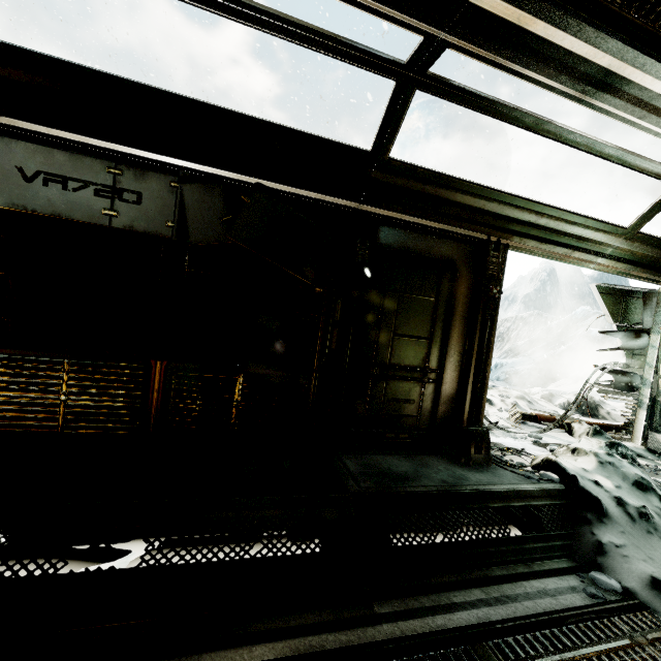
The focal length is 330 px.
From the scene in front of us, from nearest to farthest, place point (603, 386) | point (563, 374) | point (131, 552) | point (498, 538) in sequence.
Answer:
point (498, 538) → point (131, 552) → point (603, 386) → point (563, 374)

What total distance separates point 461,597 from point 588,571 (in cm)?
144

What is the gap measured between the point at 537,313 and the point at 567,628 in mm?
28671

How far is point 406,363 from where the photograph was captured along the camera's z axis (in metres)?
4.03

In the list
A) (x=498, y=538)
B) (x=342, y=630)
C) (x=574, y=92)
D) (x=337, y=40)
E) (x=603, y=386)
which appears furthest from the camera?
(x=603, y=386)

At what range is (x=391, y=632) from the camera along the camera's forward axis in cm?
215

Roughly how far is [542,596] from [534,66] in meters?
4.12

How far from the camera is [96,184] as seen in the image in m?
2.96

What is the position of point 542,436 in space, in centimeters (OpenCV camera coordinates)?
(354, 177, 552)

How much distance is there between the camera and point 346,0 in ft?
7.16

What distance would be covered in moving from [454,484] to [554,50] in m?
3.71

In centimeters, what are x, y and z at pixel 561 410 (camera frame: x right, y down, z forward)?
(679, 236, 973)

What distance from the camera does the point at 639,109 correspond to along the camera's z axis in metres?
2.79

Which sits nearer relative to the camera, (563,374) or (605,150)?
(605,150)

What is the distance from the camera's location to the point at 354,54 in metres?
2.61

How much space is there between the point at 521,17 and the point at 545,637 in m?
4.14

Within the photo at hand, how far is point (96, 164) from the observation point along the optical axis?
2.95 metres

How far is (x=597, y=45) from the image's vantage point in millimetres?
2260

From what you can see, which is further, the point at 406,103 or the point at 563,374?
the point at 563,374

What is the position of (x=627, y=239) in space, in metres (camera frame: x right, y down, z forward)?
(3.93, -1.21, 4.38)

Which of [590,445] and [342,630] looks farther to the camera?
[590,445]

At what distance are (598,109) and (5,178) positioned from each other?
16.7ft

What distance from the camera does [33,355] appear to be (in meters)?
2.94
